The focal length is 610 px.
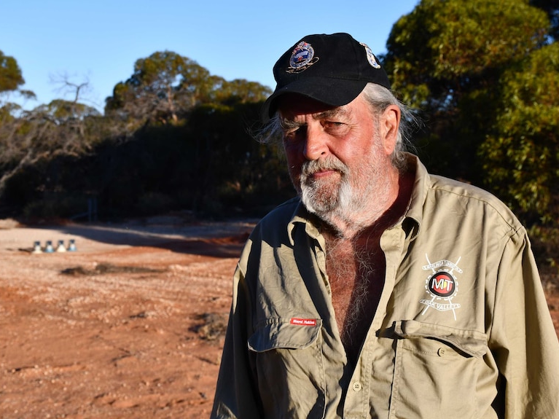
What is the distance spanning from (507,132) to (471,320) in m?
7.09

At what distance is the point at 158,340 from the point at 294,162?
468 centimetres

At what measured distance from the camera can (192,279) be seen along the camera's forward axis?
10126 millimetres

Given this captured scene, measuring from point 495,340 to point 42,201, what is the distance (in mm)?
24530

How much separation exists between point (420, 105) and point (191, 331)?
515 centimetres

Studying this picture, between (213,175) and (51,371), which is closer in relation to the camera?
(51,371)

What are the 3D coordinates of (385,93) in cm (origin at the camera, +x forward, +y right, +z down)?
(205, 35, -39)

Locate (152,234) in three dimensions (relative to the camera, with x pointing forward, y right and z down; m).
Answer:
(18.60, -3.83, 0.75)

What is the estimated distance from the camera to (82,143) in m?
24.4

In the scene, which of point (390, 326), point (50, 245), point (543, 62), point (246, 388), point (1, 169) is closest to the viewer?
point (390, 326)

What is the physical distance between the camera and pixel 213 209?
78.9ft

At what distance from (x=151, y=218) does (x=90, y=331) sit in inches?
662

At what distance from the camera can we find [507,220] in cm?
176

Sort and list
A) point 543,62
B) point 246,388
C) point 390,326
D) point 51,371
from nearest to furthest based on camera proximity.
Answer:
point 390,326 → point 246,388 → point 51,371 → point 543,62

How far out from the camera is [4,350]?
19.8 feet

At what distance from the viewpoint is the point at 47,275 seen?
34.4 ft

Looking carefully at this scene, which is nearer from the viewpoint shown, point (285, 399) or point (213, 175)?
point (285, 399)

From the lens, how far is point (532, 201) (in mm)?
8250

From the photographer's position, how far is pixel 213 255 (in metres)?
13.6

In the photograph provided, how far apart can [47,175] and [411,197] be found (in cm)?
2548

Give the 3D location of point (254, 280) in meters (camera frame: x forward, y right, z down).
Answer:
(2.03, -0.08, 0.24)

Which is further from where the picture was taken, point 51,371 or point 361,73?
point 51,371

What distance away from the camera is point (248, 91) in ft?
112
